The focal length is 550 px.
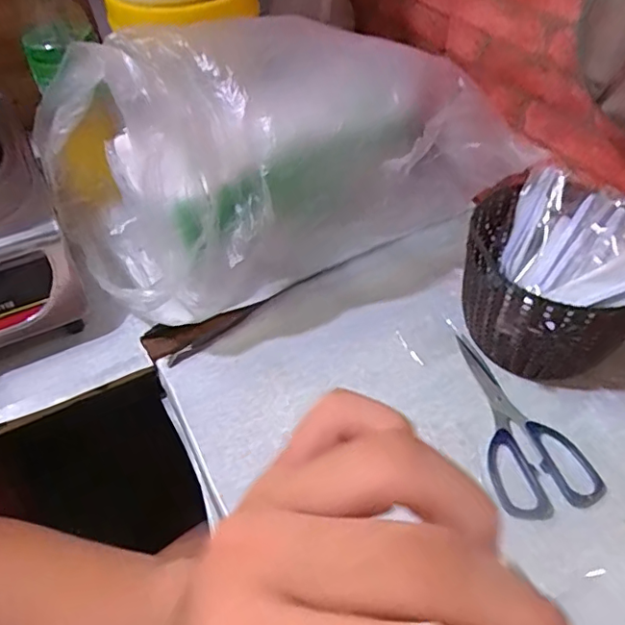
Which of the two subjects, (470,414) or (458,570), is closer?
(458,570)

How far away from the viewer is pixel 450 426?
48.3cm

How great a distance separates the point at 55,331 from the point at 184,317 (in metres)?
0.121

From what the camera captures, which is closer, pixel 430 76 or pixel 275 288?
pixel 430 76

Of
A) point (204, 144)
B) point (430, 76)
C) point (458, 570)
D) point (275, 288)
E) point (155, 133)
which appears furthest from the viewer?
point (275, 288)

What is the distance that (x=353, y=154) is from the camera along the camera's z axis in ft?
1.618

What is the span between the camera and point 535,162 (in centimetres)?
50.7

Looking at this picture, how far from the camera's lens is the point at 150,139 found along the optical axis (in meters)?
0.424

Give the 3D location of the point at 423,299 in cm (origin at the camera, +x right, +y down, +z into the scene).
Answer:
(11.8, -1.4, 58.6)

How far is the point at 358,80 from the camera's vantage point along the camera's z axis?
0.530 m

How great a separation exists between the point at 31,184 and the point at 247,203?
22.8 cm

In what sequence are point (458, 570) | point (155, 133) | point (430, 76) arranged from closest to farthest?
point (458, 570), point (155, 133), point (430, 76)

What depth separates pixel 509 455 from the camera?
46.4 centimetres

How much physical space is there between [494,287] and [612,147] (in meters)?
0.171

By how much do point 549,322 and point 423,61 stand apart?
0.273 meters

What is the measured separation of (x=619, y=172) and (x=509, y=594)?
0.471 metres

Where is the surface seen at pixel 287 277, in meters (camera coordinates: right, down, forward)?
(-0.026, -0.037, 0.578)

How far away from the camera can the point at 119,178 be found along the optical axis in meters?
0.538

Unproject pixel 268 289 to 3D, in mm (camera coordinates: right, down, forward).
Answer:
(-46, -24, 574)

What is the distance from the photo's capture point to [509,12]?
49.9 centimetres

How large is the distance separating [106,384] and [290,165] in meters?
0.263

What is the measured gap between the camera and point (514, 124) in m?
0.552

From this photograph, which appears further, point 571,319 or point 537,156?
point 537,156
